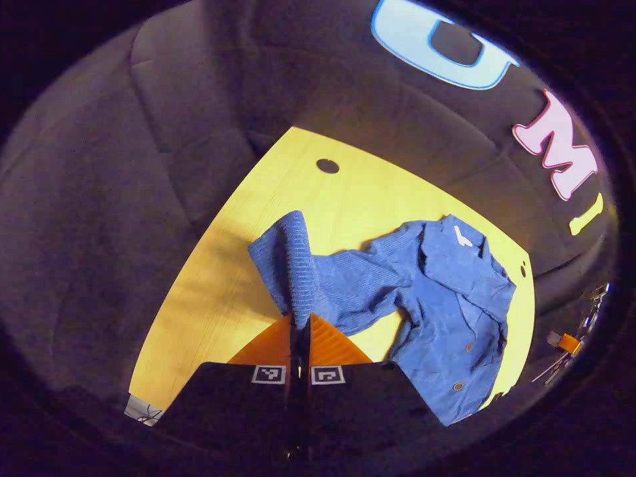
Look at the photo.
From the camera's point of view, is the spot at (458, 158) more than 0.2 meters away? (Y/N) Y
